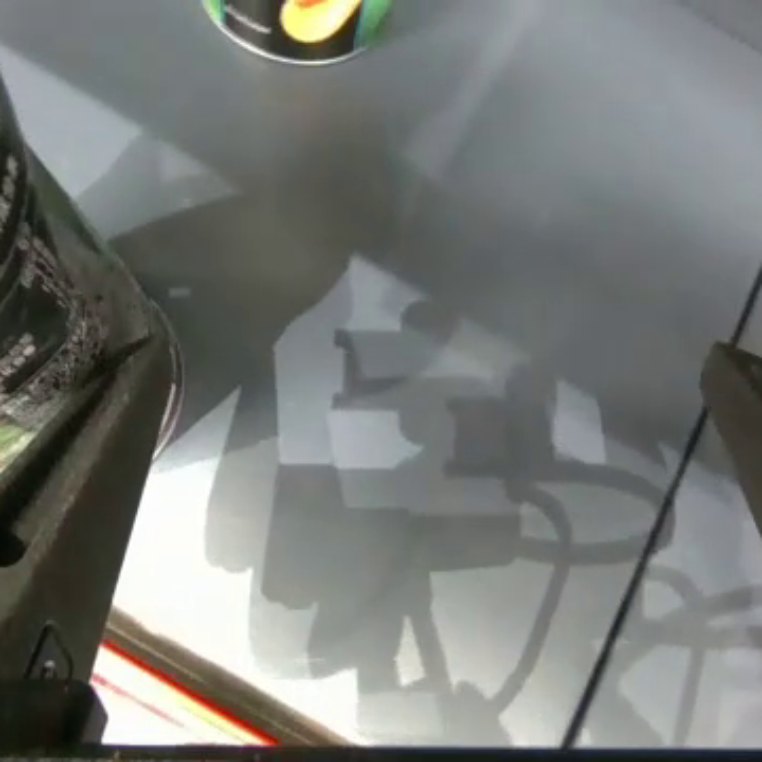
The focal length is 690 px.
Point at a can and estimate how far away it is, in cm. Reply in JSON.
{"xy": [341, 32], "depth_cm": 23.9}
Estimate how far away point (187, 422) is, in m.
0.217
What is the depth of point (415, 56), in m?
0.271
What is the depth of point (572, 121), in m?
0.278
